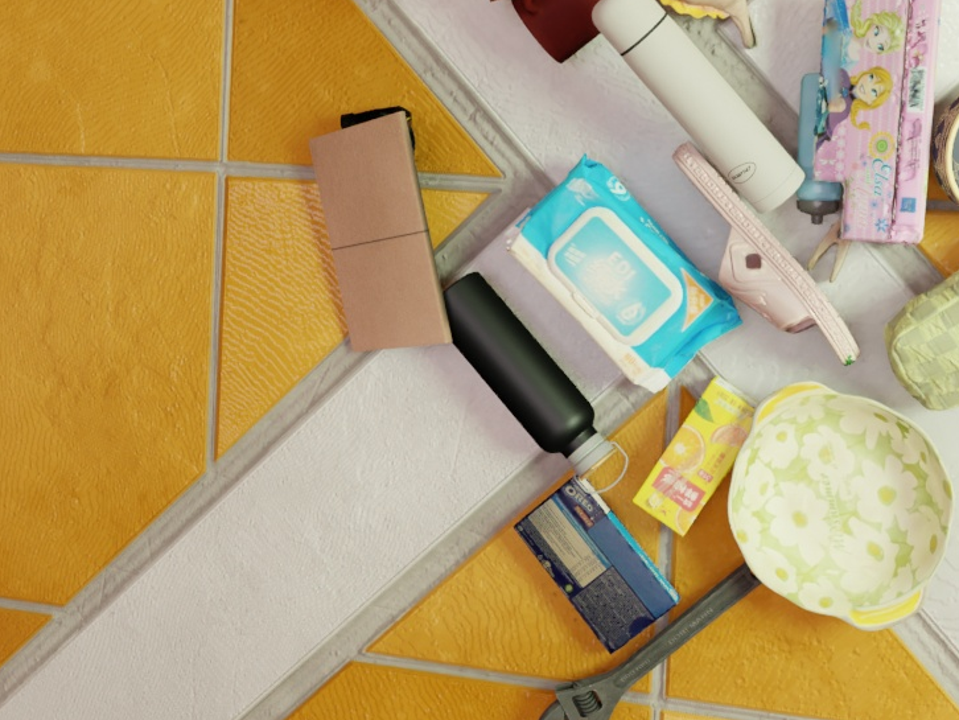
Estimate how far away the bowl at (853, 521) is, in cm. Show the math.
Edge pixels: (848, 394), (850, 625)
Real size across the line of sight: about 20.0 cm
Apparent size = sqrt((850 - 848)^2 + (625 - 394)^2) = 231 px
Focal length: about 1210 px
Distance from the camera = focal length * real size / apparent size = 1210 * 20.0 / 231 = 104.8 cm
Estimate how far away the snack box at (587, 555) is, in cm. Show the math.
Edge pixels: (548, 497), (646, 627)
Real size across the line of sight: about 15.0 cm
Apparent size = sqrt((646 - 548)^2 + (627 - 497)^2) = 163 px
Distance from the camera = focal length * real size / apparent size = 1210 * 15.0 / 163 = 111.3 cm
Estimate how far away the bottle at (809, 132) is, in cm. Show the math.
Edge pixels: (819, 73), (816, 224)
Real size across the line of sight: about 13.1 cm
Apparent size = sqrt((819 - 816)^2 + (224 - 73)^2) = 151 px
Distance from the camera = focal length * real size / apparent size = 1210 * 13.1 / 151 = 105.0 cm
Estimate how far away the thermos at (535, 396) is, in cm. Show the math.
Edge pixels: (448, 286), (615, 485)
Real size across the line of sight: about 23.8 cm
Apparent size = sqrt((615 - 448)^2 + (485 - 286)^2) = 260 px
Distance from the camera = focal length * real size / apparent size = 1210 * 23.8 / 260 = 110.8 cm
